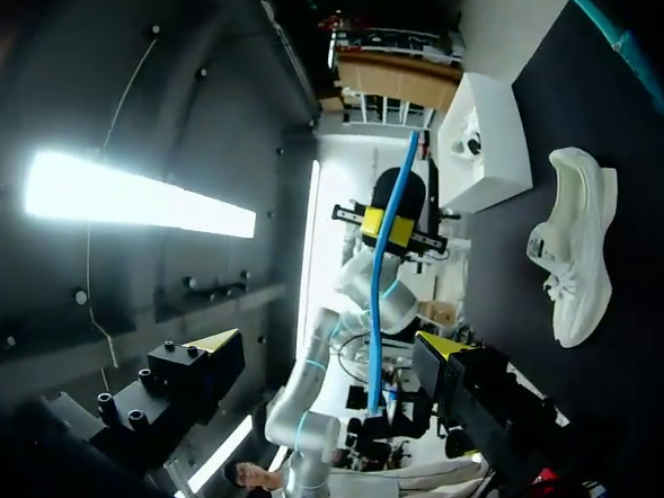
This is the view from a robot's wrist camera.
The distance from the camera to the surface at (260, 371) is 499.0 centimeters.
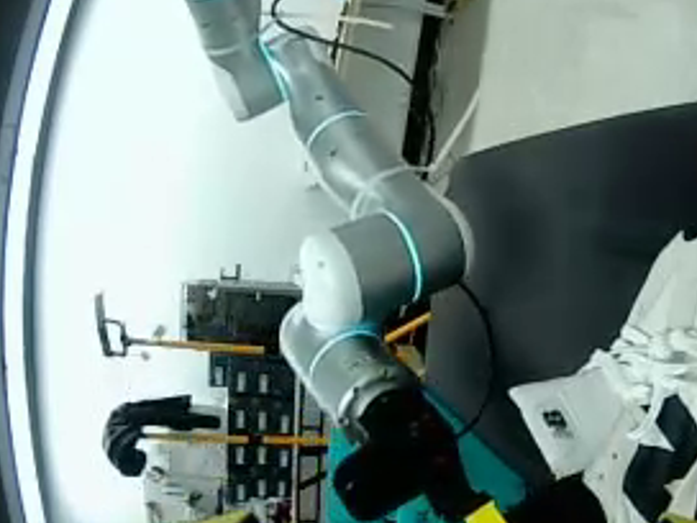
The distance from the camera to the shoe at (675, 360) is 28.6 centimeters.
